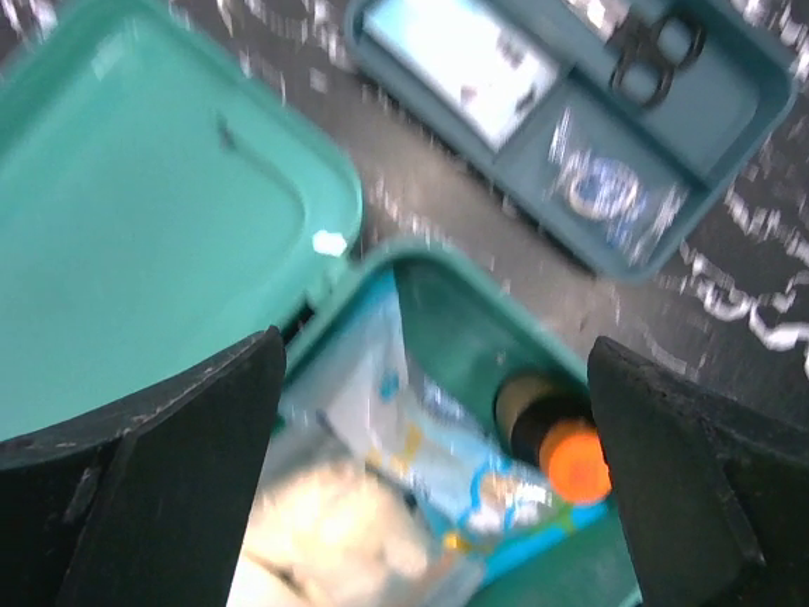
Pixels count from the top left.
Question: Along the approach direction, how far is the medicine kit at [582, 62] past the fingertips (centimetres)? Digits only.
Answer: 20.3

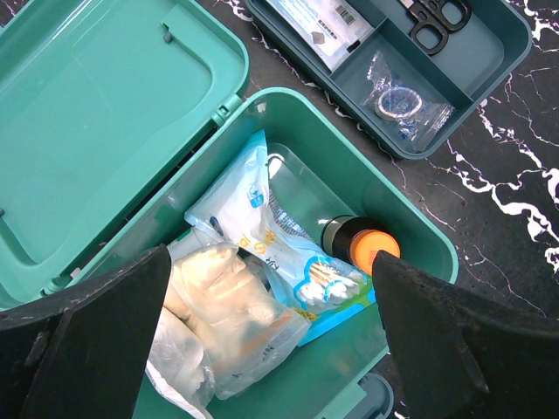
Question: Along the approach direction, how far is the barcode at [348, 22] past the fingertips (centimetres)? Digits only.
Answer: 24.7

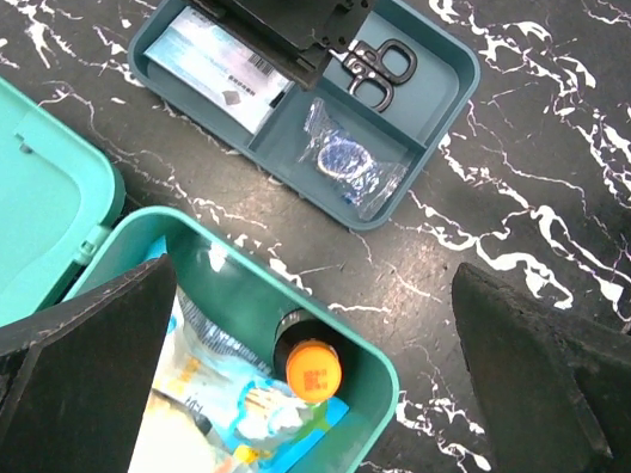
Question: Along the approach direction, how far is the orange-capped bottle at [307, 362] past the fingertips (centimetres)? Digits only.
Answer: 1.4

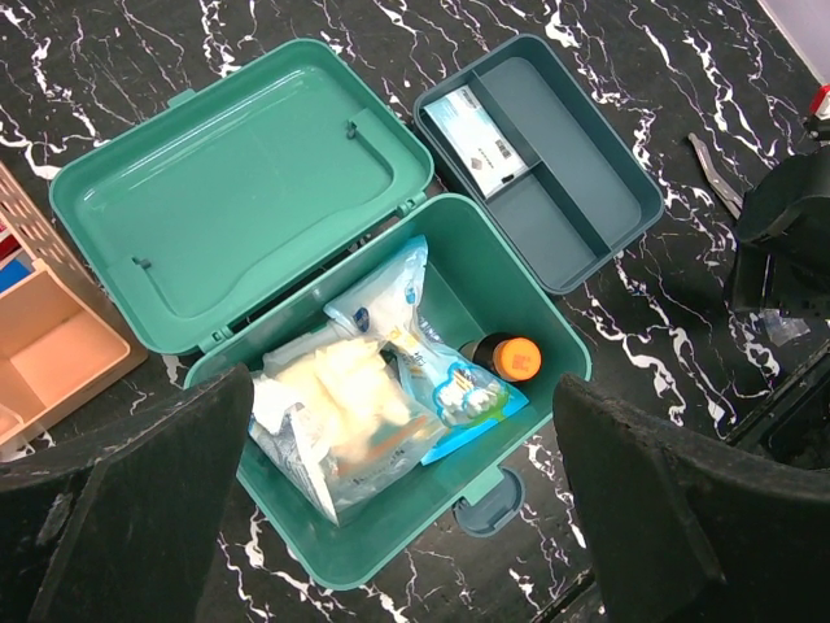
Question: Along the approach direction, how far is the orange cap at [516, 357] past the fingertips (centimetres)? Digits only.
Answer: 11.8

